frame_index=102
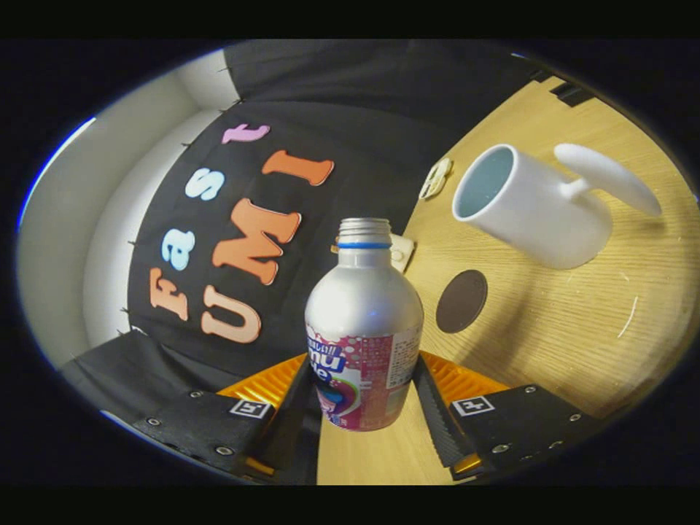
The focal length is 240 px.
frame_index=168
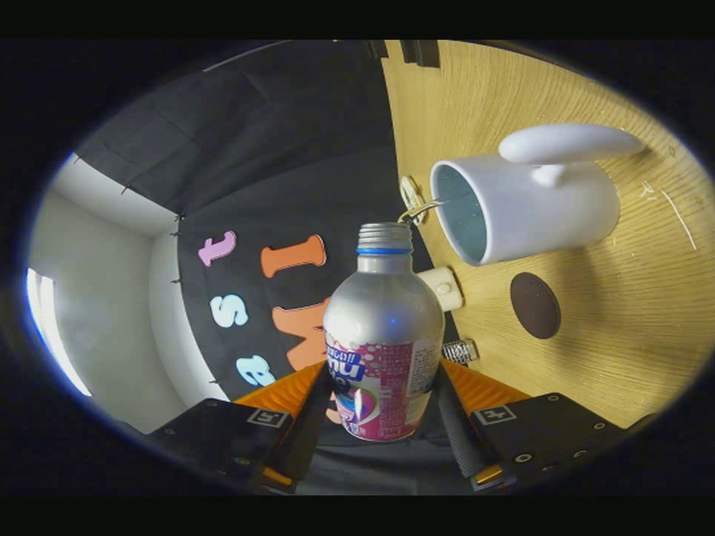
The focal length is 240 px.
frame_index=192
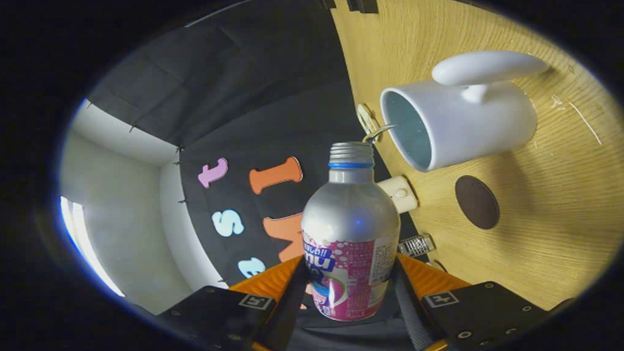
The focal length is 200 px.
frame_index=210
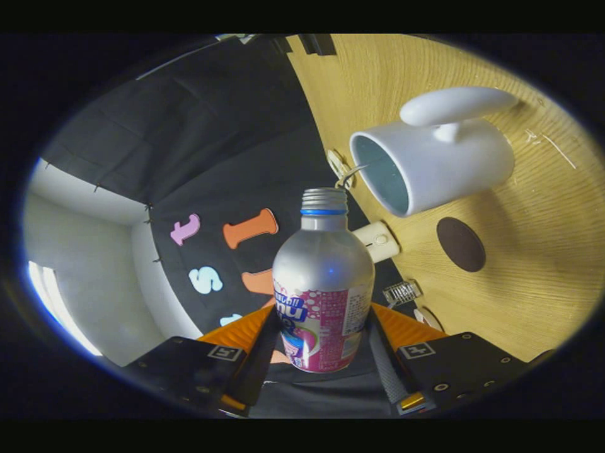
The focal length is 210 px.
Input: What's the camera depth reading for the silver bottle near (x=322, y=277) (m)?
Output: 0.095
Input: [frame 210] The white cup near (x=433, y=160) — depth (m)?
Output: 0.082
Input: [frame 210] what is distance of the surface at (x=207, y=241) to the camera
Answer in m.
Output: 0.827
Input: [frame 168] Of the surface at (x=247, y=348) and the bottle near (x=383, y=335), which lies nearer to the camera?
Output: bottle near (x=383, y=335)
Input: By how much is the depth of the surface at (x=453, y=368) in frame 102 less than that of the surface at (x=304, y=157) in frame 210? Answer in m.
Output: 0.653
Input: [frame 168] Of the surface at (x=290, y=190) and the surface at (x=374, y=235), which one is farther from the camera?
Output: surface at (x=290, y=190)
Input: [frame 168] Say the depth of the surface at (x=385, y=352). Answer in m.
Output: 0.098
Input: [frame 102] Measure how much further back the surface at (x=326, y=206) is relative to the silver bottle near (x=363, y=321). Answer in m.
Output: 0.629
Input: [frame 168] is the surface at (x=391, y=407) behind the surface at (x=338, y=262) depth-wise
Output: no
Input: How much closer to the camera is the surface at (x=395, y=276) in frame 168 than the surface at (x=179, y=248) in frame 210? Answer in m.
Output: 0.745
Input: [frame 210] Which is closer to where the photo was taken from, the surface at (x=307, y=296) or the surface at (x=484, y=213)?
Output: surface at (x=307, y=296)
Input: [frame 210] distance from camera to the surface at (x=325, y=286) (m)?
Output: 0.094
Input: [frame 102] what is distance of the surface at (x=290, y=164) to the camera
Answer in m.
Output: 0.706
